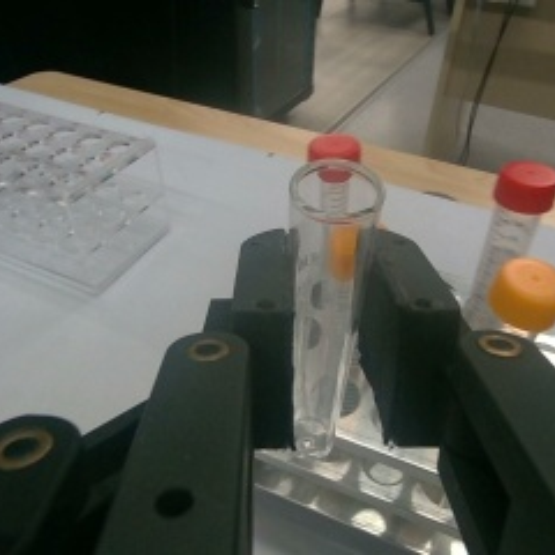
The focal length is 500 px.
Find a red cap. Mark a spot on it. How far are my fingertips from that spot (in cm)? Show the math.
Where the fingertips would meet: pixel (328, 306), depth ≈ 11.2 cm
Red cap: pixel (528, 179), depth ≈ 17.5 cm
Ahead = object depth - fingertip depth = 17.5 - 11.2 = 6.3 cm
Right of the fingertips ≈ 7.5 cm
Down from the fingertips ≈ -4.1 cm
Straight-line distance = sqrt(ahead^2 + right^2 + down^2) = sqrt(6.3^2 + 7.5^2 + (-4.1)^2) = 10.6 cm
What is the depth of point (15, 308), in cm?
30.9
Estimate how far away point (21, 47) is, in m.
1.13
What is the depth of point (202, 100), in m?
1.58
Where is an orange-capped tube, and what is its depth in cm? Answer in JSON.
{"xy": [528, 297], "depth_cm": 14.0}
